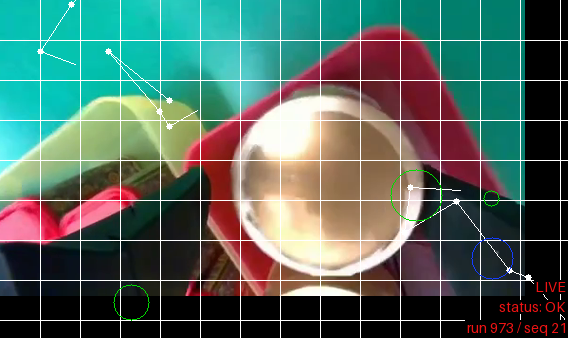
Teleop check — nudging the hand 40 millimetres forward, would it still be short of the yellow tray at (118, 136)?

yep

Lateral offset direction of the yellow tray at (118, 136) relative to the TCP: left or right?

left

